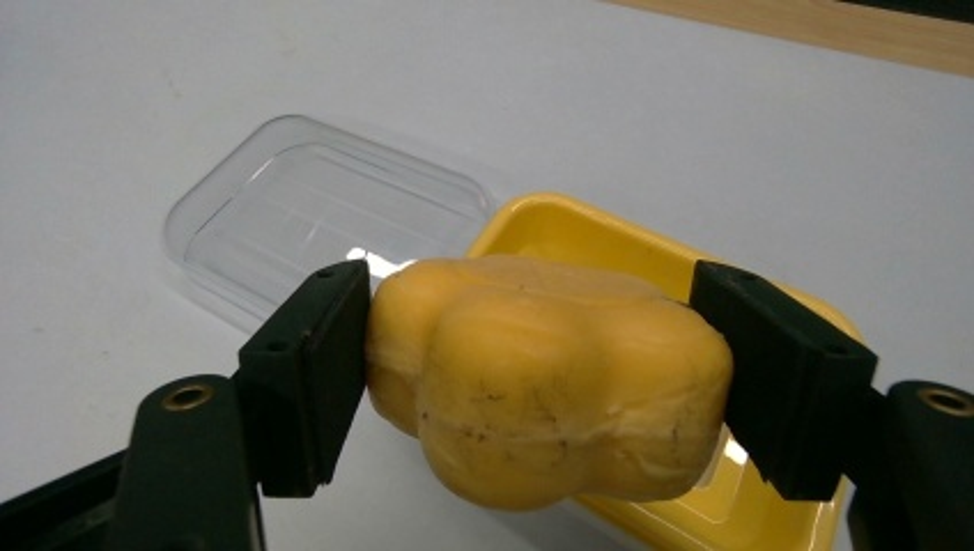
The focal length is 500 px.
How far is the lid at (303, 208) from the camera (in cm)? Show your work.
Actual size: about 13.3 cm
Opposite edges: (169, 248), (440, 168)
Size in pixels = sqrt((440 - 169)^2 + (248 - 168)^2) = 283 px
Depth = focal length * actual size / size in pixels = 500 * 13.3 / 283 = 23.5 cm
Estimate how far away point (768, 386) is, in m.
0.074
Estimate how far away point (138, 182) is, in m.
0.258
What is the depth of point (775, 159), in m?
0.240
